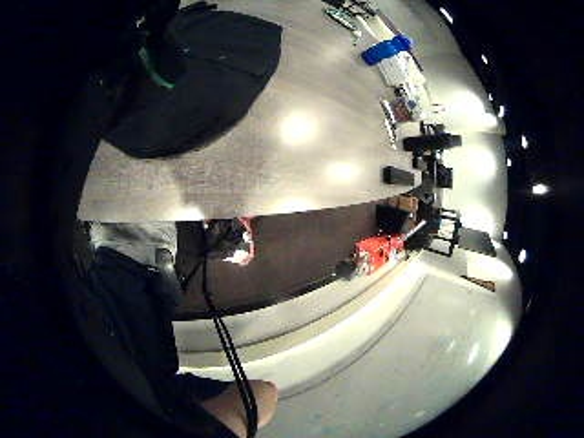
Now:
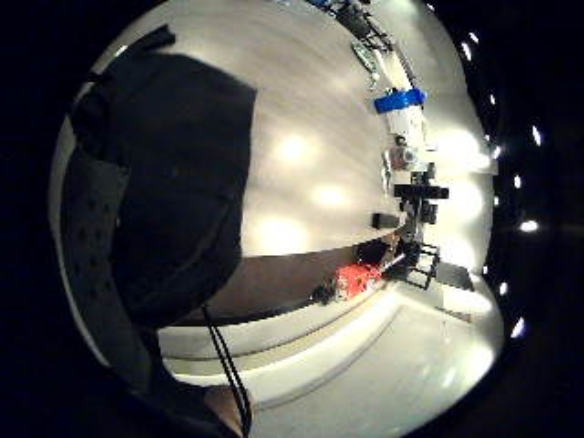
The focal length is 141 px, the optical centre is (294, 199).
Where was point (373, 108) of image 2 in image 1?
[362, 61]
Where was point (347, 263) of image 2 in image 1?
[368, 235]
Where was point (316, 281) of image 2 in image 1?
[338, 257]
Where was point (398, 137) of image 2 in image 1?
[398, 89]
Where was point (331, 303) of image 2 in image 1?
[354, 278]
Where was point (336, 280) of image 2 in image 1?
[358, 253]
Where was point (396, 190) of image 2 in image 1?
[406, 144]
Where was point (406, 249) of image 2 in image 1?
[426, 214]
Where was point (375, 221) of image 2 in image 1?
[386, 175]
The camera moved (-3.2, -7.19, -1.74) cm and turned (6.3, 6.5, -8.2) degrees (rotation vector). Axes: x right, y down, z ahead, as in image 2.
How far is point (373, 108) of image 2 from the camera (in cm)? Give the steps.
Match in image 1: (362, 61)
Lens distortion: too large to triangulate
Depth ≈ 41.4 cm
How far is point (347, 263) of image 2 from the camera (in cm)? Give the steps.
Match in image 1: (368, 235)
Lens distortion: too large to triangulate
Depth ≈ 146.8 cm
